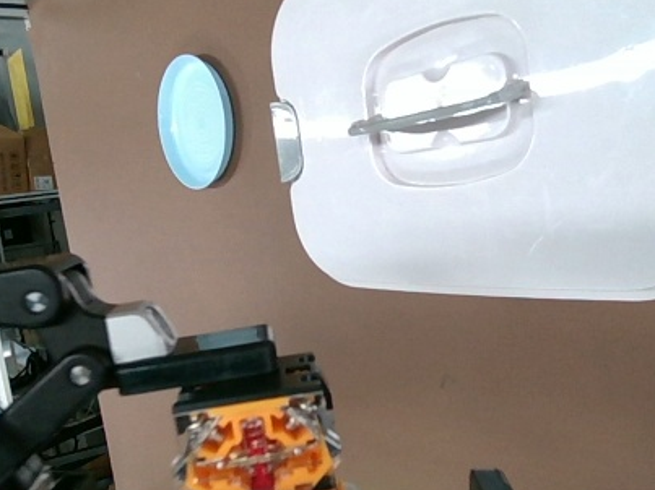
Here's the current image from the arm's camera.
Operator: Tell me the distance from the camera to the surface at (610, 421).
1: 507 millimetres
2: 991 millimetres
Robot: 1
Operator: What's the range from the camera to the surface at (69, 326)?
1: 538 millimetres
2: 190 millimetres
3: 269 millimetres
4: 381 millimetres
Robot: 2
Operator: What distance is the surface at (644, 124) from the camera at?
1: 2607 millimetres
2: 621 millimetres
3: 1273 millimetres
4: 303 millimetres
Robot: 4
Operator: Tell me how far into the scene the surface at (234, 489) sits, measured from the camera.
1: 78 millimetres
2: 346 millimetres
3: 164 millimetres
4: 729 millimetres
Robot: 3
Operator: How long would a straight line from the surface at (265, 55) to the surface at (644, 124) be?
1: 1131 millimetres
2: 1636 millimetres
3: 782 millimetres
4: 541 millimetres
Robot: 4
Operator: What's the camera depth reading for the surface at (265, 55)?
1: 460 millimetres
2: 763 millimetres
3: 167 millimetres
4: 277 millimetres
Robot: 2
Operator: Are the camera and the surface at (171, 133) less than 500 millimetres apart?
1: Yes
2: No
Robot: 2
